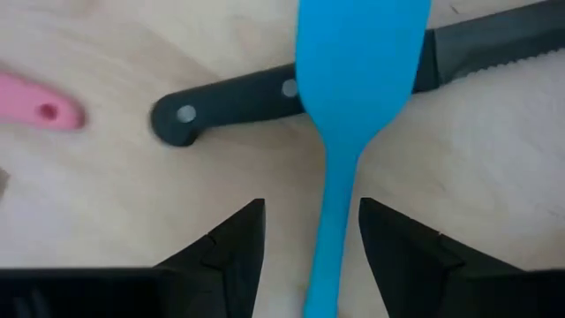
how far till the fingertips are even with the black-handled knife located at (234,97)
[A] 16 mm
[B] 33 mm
A
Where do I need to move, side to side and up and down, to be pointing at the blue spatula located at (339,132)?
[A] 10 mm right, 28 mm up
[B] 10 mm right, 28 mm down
A
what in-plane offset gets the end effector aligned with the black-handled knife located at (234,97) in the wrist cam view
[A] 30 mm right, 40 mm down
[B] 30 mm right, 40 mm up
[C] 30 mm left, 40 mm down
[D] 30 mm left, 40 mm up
D
